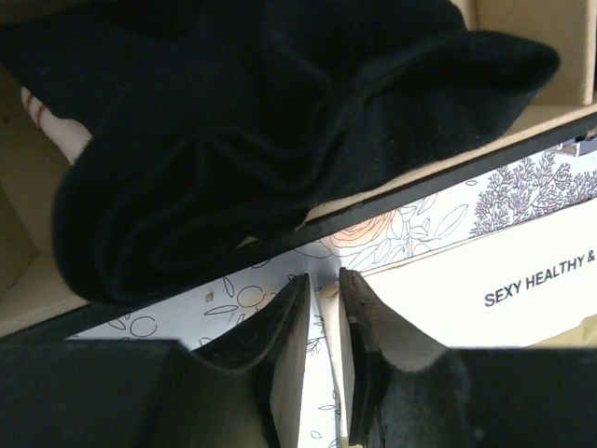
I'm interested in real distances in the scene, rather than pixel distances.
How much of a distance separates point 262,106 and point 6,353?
49 millimetres

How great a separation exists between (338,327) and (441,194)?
0.227 feet

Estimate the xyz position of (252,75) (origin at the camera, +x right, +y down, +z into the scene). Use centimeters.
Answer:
(-0.8, -2.6, 7.1)

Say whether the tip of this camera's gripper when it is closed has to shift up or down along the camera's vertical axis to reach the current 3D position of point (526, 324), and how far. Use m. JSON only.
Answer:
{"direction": "down", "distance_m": 0.032}

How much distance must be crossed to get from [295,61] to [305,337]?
0.371 feet

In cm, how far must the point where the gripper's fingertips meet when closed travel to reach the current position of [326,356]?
3.9

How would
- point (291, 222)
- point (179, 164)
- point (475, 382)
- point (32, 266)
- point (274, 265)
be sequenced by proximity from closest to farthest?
point (475, 382), point (179, 164), point (291, 222), point (32, 266), point (274, 265)

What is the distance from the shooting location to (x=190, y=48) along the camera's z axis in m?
0.075

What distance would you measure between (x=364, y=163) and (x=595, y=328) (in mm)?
230

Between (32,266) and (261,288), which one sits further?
(261,288)

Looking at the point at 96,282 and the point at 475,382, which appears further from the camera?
the point at 96,282

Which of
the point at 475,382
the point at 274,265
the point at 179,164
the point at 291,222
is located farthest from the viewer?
the point at 274,265

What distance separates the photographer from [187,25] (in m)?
0.079

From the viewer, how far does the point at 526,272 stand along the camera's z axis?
0.189m

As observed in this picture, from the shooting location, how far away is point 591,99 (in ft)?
0.366

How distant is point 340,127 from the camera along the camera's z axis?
2.52 inches

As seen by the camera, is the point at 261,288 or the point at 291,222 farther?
the point at 261,288

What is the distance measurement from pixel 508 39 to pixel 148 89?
0.058 meters

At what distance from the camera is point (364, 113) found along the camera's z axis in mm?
70

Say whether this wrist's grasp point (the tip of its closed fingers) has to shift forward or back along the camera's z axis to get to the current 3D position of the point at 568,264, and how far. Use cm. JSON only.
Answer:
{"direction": "forward", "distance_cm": 4.9}

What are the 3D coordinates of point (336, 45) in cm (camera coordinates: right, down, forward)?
(0.7, -3.0, 6.8)

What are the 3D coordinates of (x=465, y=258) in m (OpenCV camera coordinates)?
(0.075, 0.015, 0.174)

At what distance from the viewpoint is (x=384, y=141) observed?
7.6 centimetres

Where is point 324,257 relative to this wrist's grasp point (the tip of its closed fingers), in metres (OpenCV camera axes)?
(0.001, -0.008, 0.004)

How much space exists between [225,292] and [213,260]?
77mm

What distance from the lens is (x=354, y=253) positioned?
156 mm

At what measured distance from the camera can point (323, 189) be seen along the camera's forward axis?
0.066 m
